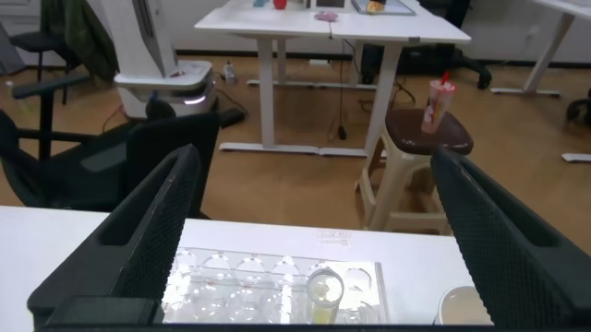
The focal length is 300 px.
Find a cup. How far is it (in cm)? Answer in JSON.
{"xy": [441, 91], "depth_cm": 99.2}
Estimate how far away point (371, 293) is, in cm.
29.4
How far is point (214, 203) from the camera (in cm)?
147.8
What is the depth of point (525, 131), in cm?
201.3
